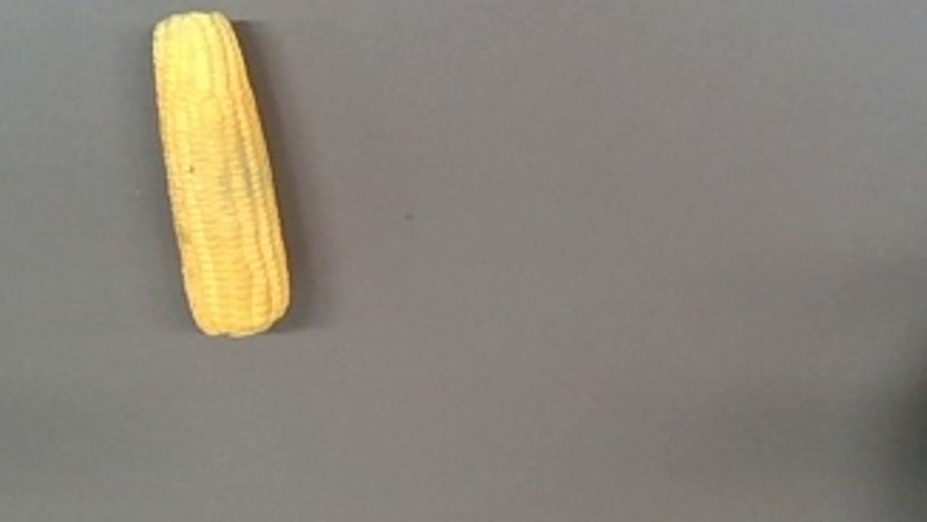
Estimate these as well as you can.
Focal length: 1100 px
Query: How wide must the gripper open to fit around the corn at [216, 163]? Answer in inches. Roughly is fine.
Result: Just about 2 in.
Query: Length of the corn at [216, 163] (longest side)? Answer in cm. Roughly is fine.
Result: Looks like 15 cm.
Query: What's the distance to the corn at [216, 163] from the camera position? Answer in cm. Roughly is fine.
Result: I'd say 51 cm.
